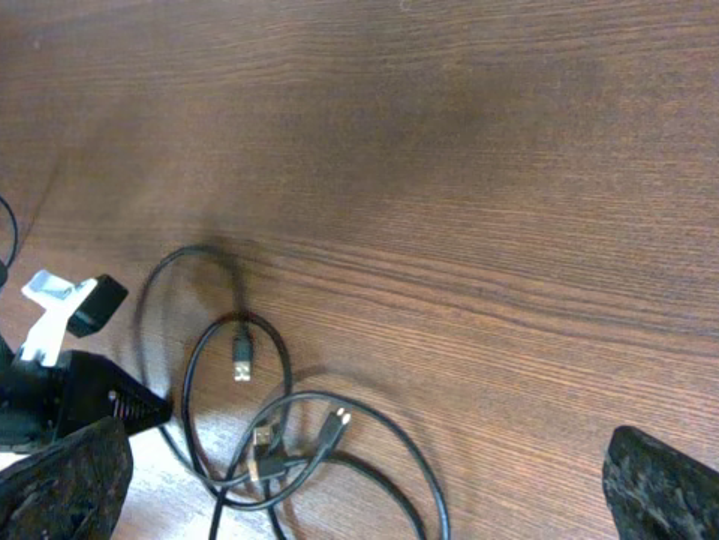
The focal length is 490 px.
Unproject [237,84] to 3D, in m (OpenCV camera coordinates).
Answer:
(-0.109, -0.166, 0.438)

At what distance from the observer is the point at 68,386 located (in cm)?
33.3

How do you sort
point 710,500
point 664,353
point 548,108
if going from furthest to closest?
point 548,108, point 664,353, point 710,500

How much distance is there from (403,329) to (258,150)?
0.202 metres

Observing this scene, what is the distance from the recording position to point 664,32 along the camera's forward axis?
275 millimetres

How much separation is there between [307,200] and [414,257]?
0.103 m

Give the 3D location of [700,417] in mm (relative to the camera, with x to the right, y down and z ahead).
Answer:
(174, 75, 241)

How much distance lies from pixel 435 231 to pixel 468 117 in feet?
0.263

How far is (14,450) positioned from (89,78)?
16.34 inches

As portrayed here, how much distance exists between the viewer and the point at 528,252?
0.966 ft

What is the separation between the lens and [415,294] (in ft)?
1.070

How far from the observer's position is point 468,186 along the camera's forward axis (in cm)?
31.9

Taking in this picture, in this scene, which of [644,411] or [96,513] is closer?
[96,513]

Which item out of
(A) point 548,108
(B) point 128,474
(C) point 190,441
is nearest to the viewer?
(B) point 128,474

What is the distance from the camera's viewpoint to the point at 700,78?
0.262 m

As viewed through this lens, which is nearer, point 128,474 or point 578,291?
point 128,474

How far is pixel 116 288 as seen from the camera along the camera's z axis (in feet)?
1.260

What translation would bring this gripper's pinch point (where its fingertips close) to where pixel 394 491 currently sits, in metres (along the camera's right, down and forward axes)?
(0.021, 0.108, 0.219)

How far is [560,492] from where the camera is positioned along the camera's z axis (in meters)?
0.267

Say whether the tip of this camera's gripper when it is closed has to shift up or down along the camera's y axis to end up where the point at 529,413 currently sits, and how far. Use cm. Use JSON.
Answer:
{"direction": "down", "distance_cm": 4.9}

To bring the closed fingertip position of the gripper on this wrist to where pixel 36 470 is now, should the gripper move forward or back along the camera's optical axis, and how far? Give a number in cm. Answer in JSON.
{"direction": "back", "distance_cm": 2.4}

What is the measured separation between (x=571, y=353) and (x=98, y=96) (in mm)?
545

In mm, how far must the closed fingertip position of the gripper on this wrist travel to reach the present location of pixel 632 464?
48

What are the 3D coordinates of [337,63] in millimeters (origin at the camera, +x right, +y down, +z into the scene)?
(-17, -164, 386)

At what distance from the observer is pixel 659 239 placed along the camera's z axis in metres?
0.261

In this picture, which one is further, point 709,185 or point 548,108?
point 548,108

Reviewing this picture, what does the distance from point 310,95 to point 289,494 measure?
30.3 cm
